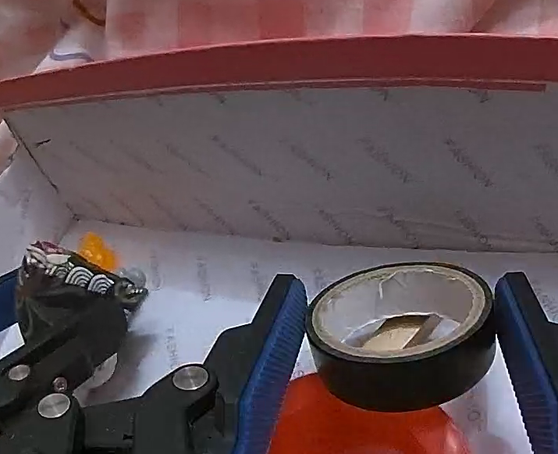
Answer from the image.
1. Please estimate how far the spot at (427, 452) lies from the spot at (44, 59).
A: 0.06m
B: 0.09m
C: 0.25m
D: 0.15m
C: 0.25m
2. The spot at (314, 138) or the spot at (512, 351), farther from camera?
A: the spot at (314, 138)
B: the spot at (512, 351)
A: the spot at (314, 138)
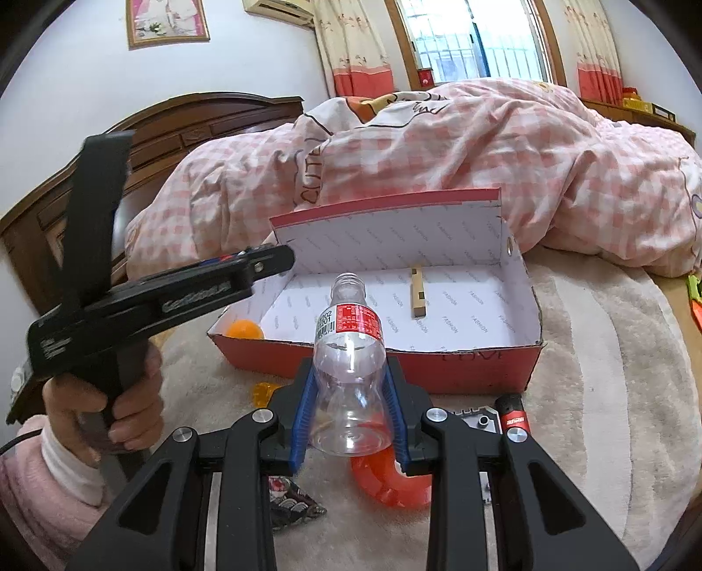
3. Please estimate how far the spot at (420, 460) lies from the spot at (241, 312).
A: 0.26m
B: 0.37m
A: 0.26m
4. The spot at (512, 281) or the spot at (241, 312), farther from camera?
A: the spot at (512, 281)
B: the spot at (241, 312)
B: the spot at (241, 312)
